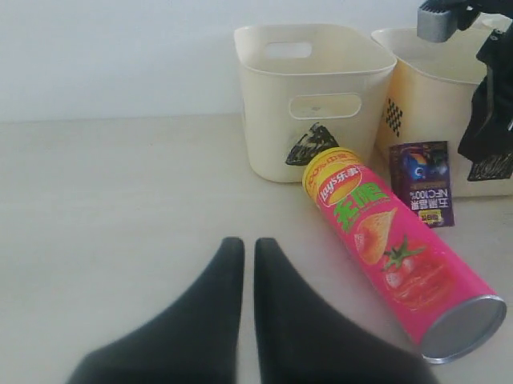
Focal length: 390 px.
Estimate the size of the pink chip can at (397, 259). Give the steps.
Actual size: about 21.1 cm
Opposite edges: (307, 166), (479, 345)
Size in the image = sqrt((479 - 307)^2 + (345 - 166)^2) = 248 px
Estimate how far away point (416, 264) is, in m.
0.287
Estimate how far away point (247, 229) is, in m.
0.422
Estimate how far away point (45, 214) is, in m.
0.445
